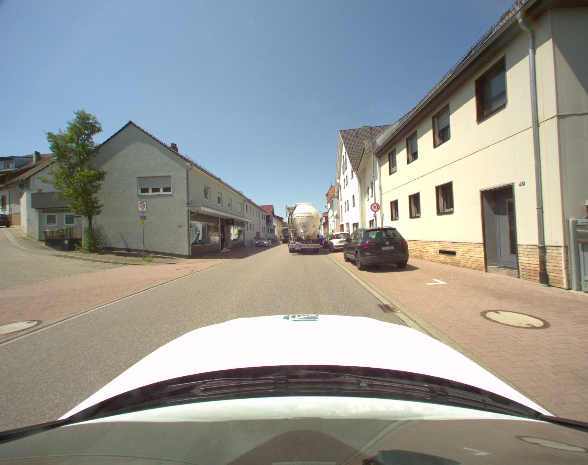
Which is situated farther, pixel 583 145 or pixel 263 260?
pixel 263 260

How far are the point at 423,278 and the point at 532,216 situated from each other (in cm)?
293

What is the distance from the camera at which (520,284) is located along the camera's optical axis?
528 centimetres

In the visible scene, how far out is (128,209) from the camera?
50.5ft

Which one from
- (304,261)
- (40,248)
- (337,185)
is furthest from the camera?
(337,185)

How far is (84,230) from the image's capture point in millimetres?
15403

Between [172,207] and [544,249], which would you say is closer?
[544,249]

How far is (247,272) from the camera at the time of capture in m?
8.91

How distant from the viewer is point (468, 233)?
24.3 feet

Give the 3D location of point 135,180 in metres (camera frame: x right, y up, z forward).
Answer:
(-11.43, 3.48, 15.43)

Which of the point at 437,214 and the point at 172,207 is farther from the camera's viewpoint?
the point at 172,207

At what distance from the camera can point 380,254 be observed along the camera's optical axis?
788 centimetres

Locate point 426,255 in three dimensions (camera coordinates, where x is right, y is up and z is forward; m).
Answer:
(5.69, -1.04, 9.73)

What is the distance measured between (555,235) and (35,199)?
1160 inches

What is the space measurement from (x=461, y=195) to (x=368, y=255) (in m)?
3.79

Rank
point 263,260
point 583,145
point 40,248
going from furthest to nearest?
1. point 40,248
2. point 263,260
3. point 583,145

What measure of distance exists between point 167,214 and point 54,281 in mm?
8212

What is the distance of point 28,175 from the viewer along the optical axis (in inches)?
1016

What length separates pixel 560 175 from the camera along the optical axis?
16.1 ft

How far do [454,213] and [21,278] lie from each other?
15748mm

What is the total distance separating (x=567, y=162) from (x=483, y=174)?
1.86 metres

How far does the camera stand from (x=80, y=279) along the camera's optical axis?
313 inches

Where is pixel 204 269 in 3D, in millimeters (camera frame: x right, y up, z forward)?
(-4550, -1834, 10727)
